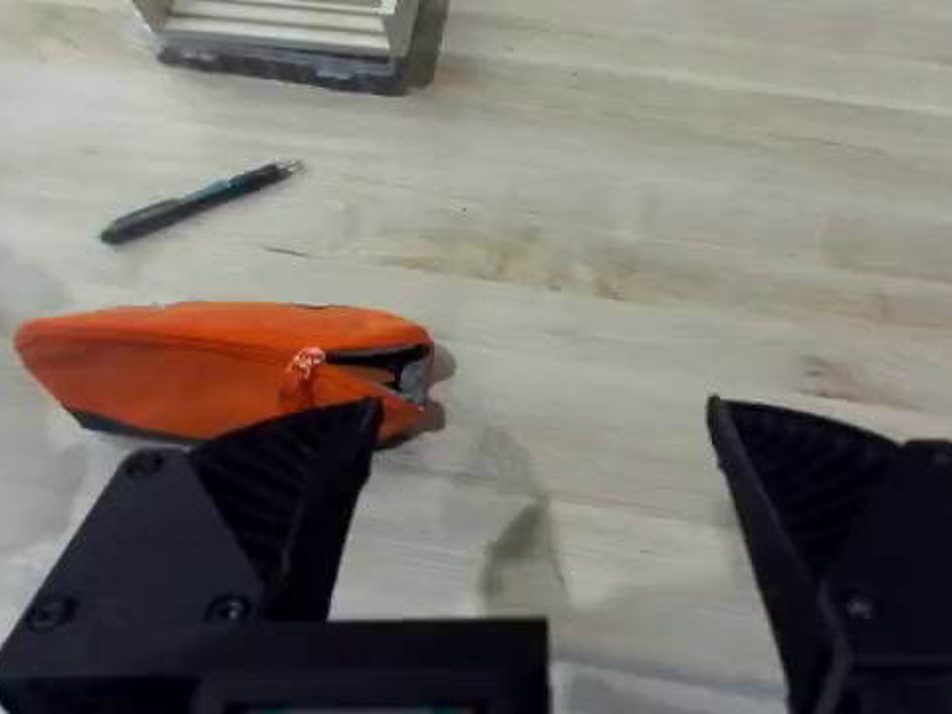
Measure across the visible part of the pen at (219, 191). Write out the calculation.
True size ≈ 14.4 cm
Endpoints: (100, 238), (299, 161)
Size in the image = √((299 − 100)² + (238 − 161)²) = 213 px
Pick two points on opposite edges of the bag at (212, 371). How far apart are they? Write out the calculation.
True size ≈ 22.9 cm
Endpoints: (28, 370), (430, 374)
Size in the image = √((430 − 28)² + (374 − 370)²) = 402 px
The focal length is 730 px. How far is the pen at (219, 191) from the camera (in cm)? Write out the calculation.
Depth = focal length × true size / size in the image = 730 × 14.4 / 213 = 49.4 cm
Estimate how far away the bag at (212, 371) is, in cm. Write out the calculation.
Depth = focal length × true size / size in the image = 730 × 22.9 / 402 = 41.6 cm
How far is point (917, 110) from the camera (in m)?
0.527
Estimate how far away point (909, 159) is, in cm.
51.4
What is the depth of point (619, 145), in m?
0.522
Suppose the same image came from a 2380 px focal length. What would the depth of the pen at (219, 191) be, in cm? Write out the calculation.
Depth = focal length × true size / size in the image = 2380 × 14.4 / 213 = 160.9 cm
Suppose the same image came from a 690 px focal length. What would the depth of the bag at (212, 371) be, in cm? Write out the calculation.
Depth = focal length × true size / size in the image = 690 × 22.9 / 402 = 39.3 cm
